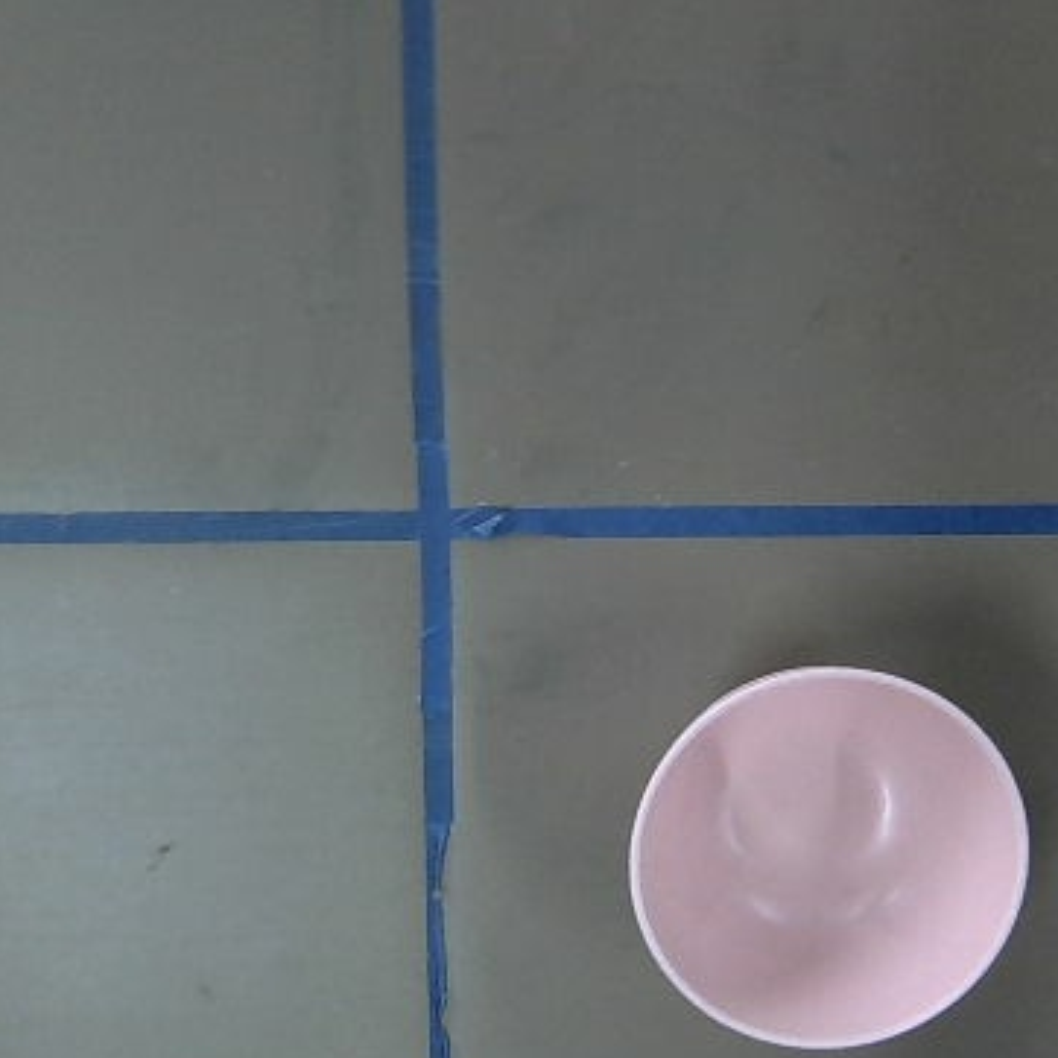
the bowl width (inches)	5
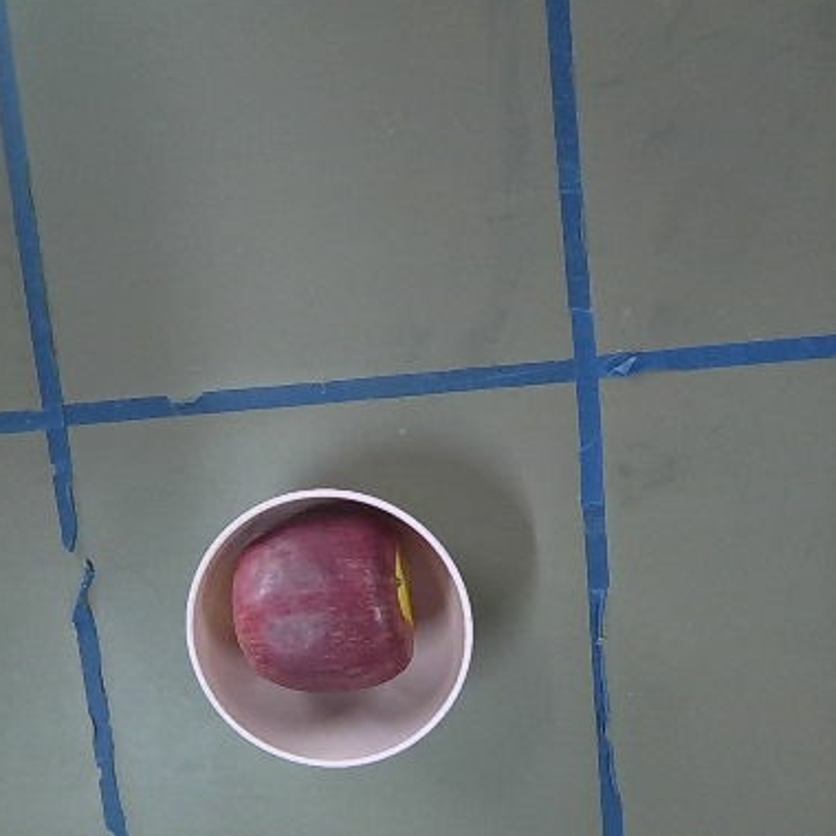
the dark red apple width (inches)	3
